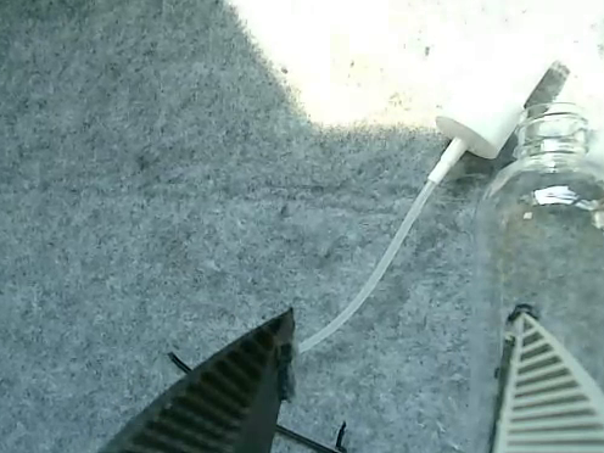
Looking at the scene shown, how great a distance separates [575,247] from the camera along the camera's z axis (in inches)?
6.64

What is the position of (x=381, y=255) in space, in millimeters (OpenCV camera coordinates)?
(28, 10, 192)

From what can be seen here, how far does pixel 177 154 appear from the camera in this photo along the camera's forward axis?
0.23 metres

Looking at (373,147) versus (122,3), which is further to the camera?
(122,3)

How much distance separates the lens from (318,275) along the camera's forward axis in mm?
199

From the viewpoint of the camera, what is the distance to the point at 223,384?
0.10 meters

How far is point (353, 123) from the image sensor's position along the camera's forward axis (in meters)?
0.20

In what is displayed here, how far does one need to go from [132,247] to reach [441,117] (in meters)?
0.14

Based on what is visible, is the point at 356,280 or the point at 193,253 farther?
the point at 193,253

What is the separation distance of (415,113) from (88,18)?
0.530ft

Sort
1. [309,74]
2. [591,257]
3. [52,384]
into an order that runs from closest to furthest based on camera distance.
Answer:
[591,257]
[309,74]
[52,384]

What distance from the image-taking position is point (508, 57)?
186mm

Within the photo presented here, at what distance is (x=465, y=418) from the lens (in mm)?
174

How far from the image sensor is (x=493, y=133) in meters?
0.17

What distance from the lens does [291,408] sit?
0.641 feet

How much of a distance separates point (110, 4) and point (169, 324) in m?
0.15

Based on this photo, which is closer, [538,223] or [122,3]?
[538,223]

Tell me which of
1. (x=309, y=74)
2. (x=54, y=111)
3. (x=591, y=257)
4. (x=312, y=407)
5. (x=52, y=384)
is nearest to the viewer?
(x=591, y=257)

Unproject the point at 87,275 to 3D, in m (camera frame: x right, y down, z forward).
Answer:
(-0.092, 0.021, 0.237)

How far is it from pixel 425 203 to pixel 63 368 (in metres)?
0.17

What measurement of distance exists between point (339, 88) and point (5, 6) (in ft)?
0.61

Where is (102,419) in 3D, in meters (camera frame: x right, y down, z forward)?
(-0.081, 0.079, 0.224)

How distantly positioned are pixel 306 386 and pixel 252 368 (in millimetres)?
90
